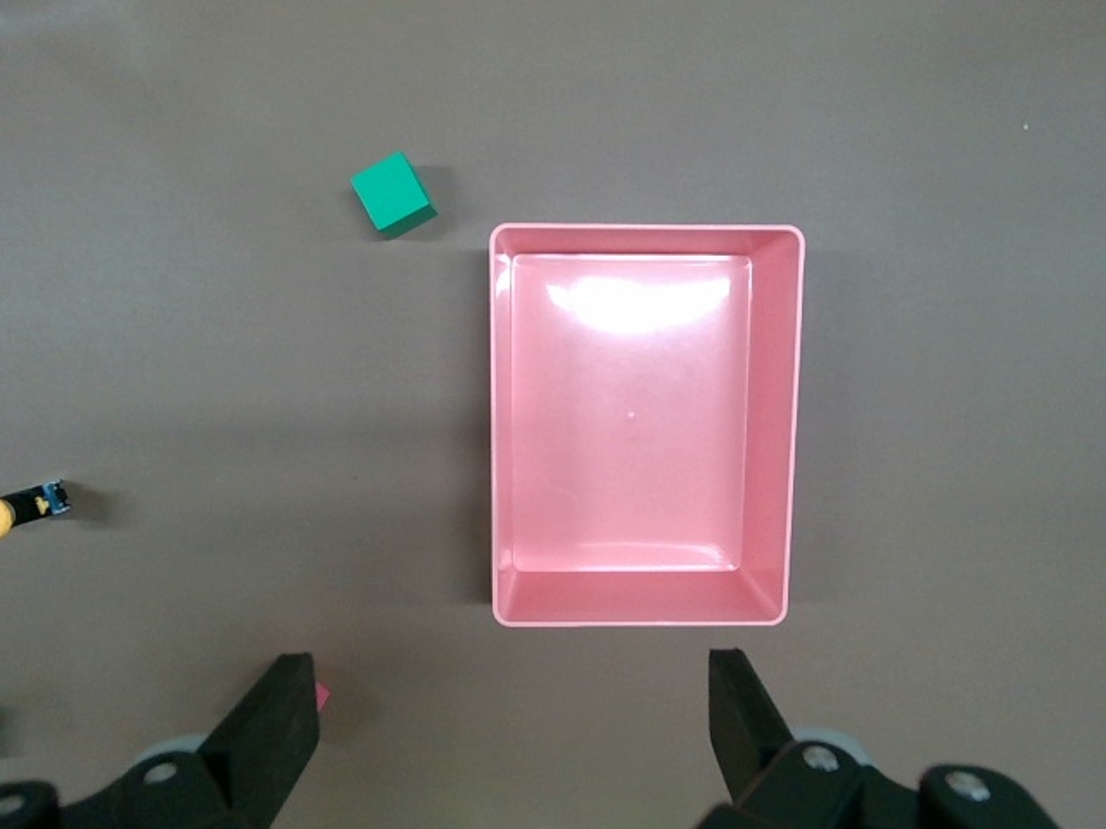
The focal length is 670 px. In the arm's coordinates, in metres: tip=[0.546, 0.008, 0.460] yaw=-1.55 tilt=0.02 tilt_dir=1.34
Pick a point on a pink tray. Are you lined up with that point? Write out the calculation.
Pink tray: at (790, 434)
Going straight down, the gripper lands at: (548, 426)
Offset right in the image ≈ 0.193 m
Offset up in the image ≈ 0.004 m
Image right, in the arm's axes = (cos(yaw), sin(yaw)) = (cos(-1.55), sin(-1.55)) = (0.021, -1.000)
Image up, in the arm's axes = (-sin(yaw), cos(yaw)) = (1.000, 0.021)
Move = offset right × image right + offset up × image up = 0.193 × (0.021, -1.000) + 0.004 × (1.000, 0.021) = (0.008, -0.193) m
Target = tip + move = (0.546, 0.008) + (0.008, -0.193) = (0.554, -0.185) m
Length of the move = √(0.008² + (-0.193)²) = 0.193 m
Lined up (within 0.02 m)? 0.193 ≥ 0.02, so no
